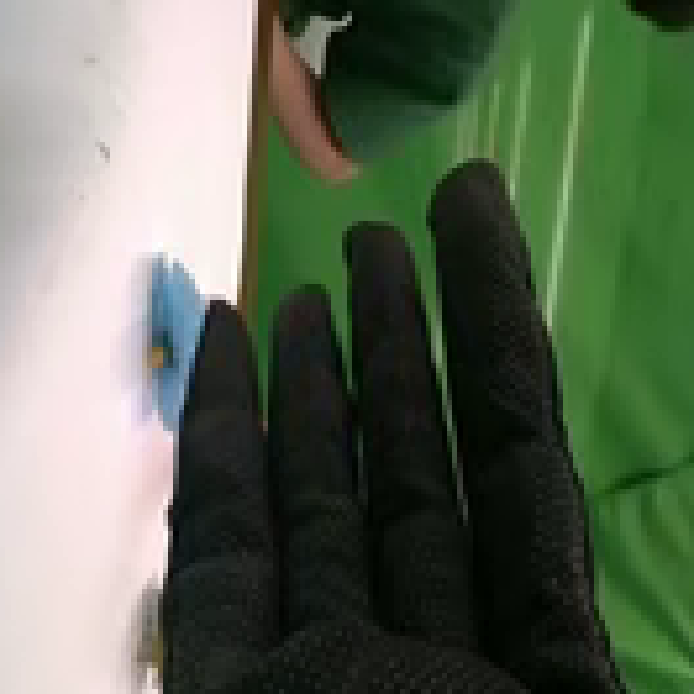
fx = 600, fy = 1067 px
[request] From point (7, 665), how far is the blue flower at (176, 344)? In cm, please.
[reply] 10.9 cm
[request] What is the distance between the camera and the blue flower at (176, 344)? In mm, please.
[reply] 285 mm
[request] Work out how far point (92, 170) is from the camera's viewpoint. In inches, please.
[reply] 8.7 in
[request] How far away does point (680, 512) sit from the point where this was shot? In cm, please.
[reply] 133.2 cm
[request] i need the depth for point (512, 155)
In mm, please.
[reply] 1306 mm
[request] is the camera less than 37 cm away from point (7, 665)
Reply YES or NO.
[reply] YES
